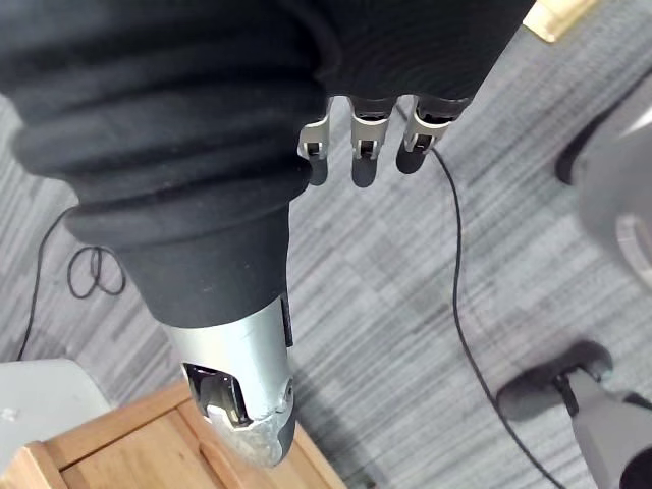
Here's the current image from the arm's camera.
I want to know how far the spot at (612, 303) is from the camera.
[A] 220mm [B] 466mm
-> B
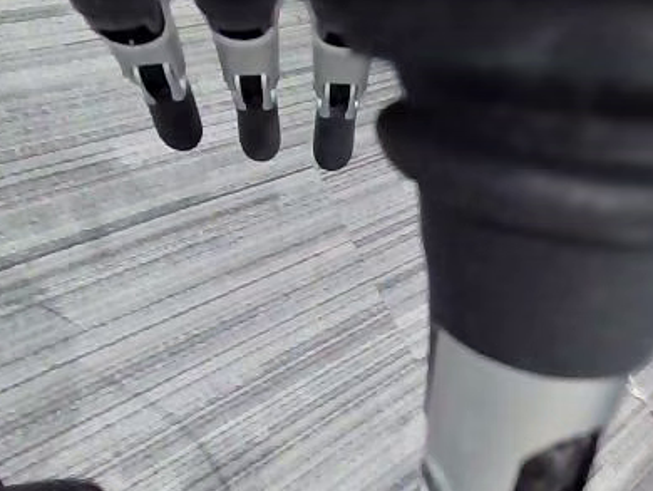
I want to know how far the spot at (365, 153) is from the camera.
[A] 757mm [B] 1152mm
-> A
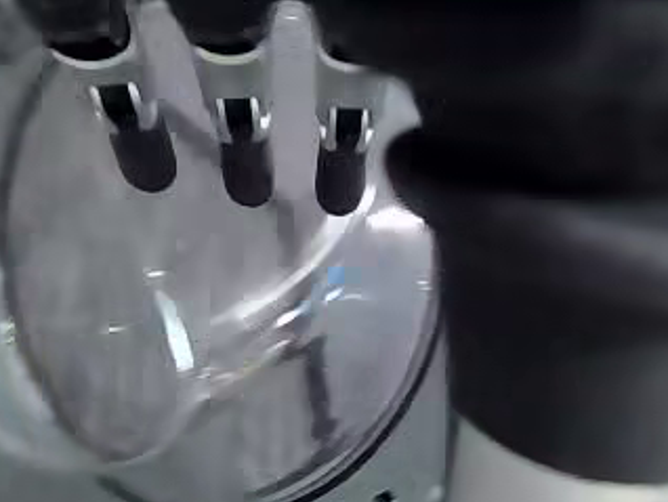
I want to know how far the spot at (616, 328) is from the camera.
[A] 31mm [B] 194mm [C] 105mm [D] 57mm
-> D
